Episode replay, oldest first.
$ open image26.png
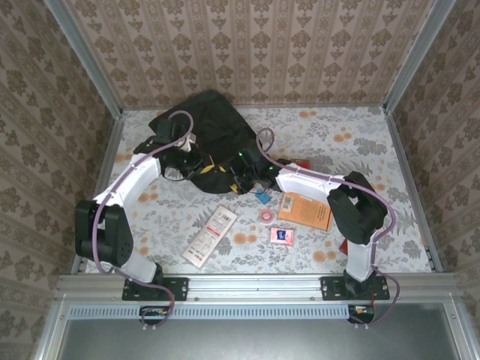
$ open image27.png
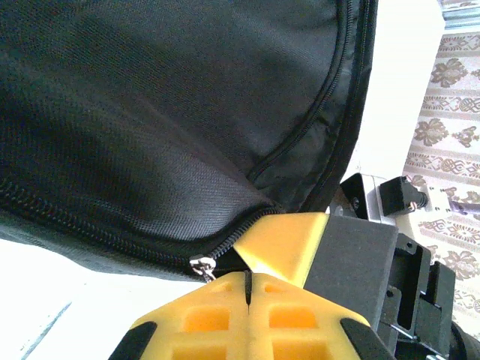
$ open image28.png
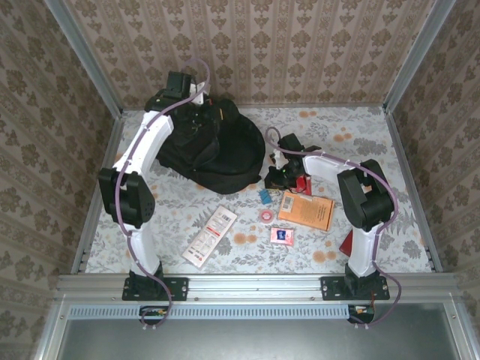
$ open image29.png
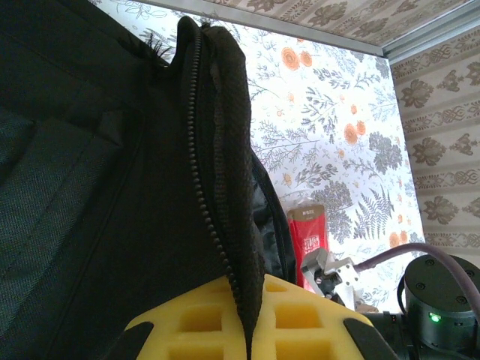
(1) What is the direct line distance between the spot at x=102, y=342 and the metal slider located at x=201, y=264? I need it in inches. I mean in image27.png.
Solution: 6.3
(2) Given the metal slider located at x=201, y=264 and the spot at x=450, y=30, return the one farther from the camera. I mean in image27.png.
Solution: spot at x=450, y=30
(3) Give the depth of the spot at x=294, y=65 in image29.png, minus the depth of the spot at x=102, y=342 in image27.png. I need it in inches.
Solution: 9.8
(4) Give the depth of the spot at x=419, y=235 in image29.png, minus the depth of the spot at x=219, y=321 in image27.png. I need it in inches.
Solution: 22.8
